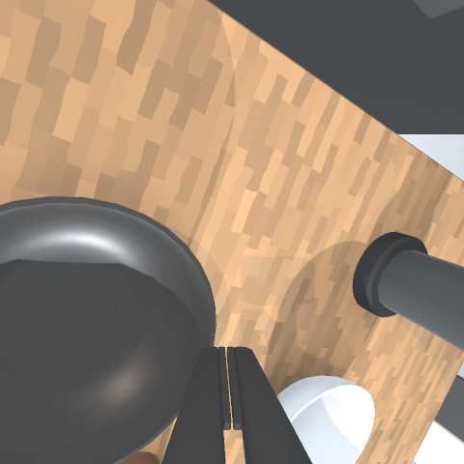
Operator: Estimate the distance from the fingertips to the bowl @ (330, 418). Reply in plain English.
Robot: From the end effector fingertips to the bowl @ (330, 418) it is 31.6 centimeters.
Operator: Left/right offset of the bowl @ (43, 335) with respect to the end effector? Reply in plain English.
Robot: The horizontal offset in the image from the tool tip to the bowl @ (43, 335) is 11.3 centimeters left.
Operator: Ignoring left-right and up-down, how far ahead of the fingers along the gripper's pointing direction is the bowl @ (43, 335)? Reply in plain English.
Robot: The remaining forward travel before the fingers are even with the bowl @ (43, 335) is 7.0 centimeters.
Operator: How should I move, left or right, to get my gripper in line with point (381, 315)? Reply in plain English.
Robot: From the hand's current position, point (381, 315) is to the right.
